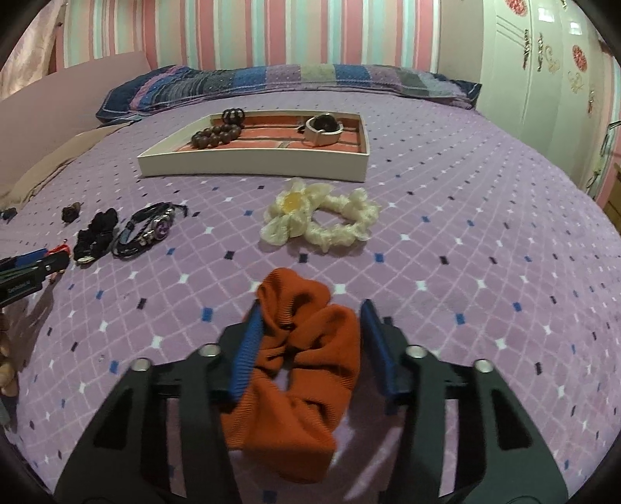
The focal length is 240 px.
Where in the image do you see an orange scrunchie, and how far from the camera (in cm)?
(307, 349), 9.8 cm

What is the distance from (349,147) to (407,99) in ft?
2.84

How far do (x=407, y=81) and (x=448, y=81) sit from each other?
15.41 inches

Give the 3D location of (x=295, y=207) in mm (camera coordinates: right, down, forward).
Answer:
(-11, -29, 174)

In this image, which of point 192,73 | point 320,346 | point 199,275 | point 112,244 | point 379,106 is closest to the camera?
point 320,346

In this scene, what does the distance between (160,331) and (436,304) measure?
0.572 feet

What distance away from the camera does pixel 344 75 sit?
92.2cm

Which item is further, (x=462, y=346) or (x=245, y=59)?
(x=245, y=59)

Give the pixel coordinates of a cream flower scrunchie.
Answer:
(322, 221)

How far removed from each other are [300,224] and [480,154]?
0.45 m

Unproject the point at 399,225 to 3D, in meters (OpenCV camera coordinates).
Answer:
(0.078, -0.019, 0.197)

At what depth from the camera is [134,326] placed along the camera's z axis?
0.397ft

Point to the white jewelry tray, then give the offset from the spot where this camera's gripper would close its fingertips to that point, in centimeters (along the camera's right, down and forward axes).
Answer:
(252,163), offset (-6.8, -13.5, 13.6)

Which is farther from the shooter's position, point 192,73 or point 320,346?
point 192,73

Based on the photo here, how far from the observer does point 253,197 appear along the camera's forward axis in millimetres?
230

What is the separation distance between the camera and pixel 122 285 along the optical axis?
14.6 centimetres

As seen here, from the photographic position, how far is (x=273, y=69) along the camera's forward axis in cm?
92.4

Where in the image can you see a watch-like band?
(322, 130)

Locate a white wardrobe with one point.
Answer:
(543,78)

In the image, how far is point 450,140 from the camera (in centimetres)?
42.1

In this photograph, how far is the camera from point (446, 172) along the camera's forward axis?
0.29 meters

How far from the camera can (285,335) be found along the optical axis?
0.10 metres

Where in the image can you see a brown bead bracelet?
[215, 138]
